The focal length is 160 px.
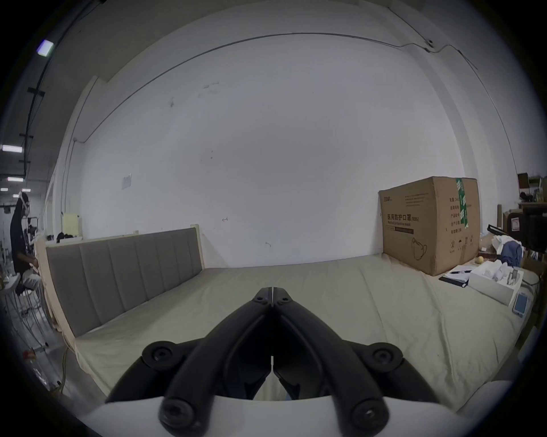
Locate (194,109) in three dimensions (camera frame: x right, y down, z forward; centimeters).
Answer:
(-81.7, -113.1, 128.8)

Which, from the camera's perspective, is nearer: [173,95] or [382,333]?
[382,333]

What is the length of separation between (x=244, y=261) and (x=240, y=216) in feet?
1.180

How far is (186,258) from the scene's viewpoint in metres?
1.049

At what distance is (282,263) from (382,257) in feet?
2.478

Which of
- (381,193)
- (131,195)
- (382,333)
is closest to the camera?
(382,333)

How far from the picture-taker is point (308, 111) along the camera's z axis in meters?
1.162

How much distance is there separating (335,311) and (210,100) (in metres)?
1.922

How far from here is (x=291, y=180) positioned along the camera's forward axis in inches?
47.21

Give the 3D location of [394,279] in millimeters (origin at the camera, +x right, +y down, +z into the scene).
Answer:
(596, 299, 619)

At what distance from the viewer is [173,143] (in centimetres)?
131.7

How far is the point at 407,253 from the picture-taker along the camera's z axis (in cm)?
76.6

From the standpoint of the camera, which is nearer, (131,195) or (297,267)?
(297,267)

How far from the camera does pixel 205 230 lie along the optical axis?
50.84 inches

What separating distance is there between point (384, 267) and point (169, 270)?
52.03 inches

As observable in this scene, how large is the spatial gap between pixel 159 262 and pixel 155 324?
0.432 metres

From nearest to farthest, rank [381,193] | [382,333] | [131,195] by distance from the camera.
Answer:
1. [382,333]
2. [381,193]
3. [131,195]

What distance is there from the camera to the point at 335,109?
1129 millimetres

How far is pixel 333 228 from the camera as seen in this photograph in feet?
3.833

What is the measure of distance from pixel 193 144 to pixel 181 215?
2.209ft

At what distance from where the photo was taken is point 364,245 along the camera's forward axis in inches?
44.79

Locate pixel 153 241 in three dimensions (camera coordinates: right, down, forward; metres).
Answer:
(-0.690, 0.129, 0.758)
